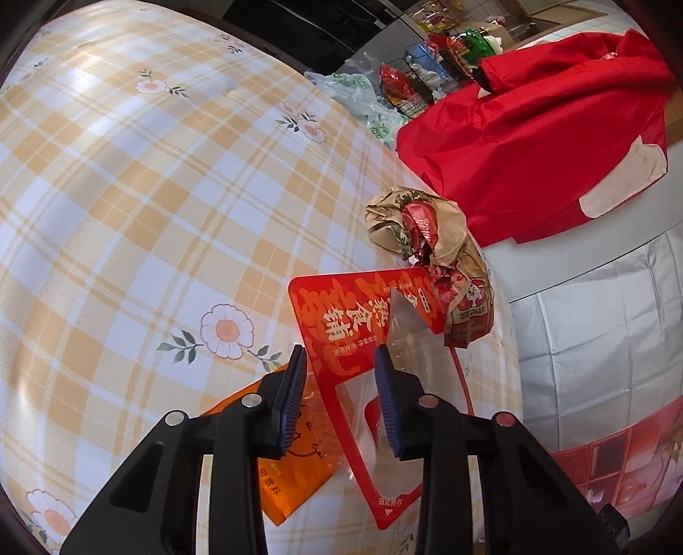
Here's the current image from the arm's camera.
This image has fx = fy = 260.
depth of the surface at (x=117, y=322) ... 9cm
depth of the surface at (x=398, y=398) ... 8cm
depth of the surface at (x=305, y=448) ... 13cm
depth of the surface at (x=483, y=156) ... 36cm
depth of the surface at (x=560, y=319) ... 58cm
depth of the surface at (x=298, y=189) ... 21cm
